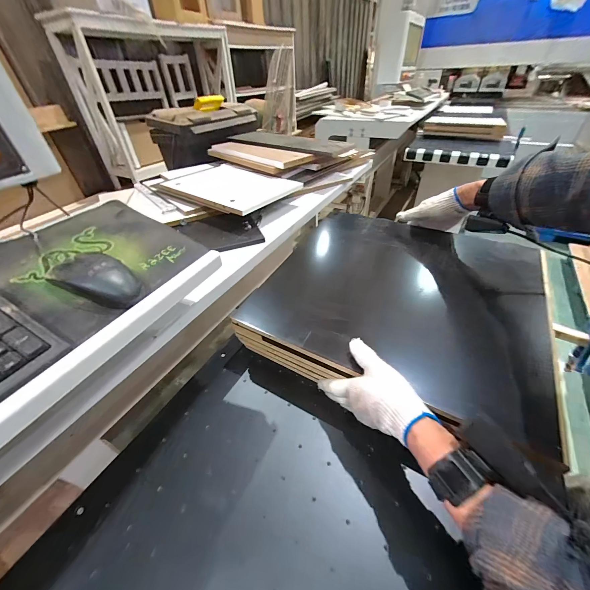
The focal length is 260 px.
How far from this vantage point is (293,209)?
774 millimetres

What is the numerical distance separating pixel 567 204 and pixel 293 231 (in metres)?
0.493

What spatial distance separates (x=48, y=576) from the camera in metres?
0.329

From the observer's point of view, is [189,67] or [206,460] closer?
[206,460]

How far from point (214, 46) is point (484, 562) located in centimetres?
283.4

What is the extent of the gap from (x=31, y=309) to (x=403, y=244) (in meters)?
0.658

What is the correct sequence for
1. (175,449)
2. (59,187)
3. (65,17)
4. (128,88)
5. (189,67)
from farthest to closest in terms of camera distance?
(189,67)
(128,88)
(59,187)
(65,17)
(175,449)

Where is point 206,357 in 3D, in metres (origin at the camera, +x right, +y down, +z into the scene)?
(-0.581, 0.412, 1.737)

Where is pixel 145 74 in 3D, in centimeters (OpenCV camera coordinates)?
(-101.7, -149.9, 179.8)

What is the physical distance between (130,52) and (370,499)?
2.545 m

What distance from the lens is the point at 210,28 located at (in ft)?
5.762

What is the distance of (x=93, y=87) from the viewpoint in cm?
146.9

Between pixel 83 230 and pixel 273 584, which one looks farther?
pixel 83 230

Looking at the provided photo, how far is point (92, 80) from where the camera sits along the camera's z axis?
1.453 m

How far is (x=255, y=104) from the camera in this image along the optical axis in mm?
1580

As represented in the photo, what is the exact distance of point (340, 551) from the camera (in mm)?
332

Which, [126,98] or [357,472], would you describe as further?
[126,98]

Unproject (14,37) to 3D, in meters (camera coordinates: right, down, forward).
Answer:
(-1.422, -1.306, 1.345)

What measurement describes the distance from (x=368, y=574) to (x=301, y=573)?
0.079 meters

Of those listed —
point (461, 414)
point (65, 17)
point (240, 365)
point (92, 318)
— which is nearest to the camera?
point (92, 318)

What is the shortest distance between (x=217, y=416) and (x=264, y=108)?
1.769 meters

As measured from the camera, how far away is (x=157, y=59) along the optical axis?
6.053ft

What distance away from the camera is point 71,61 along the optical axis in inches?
55.96
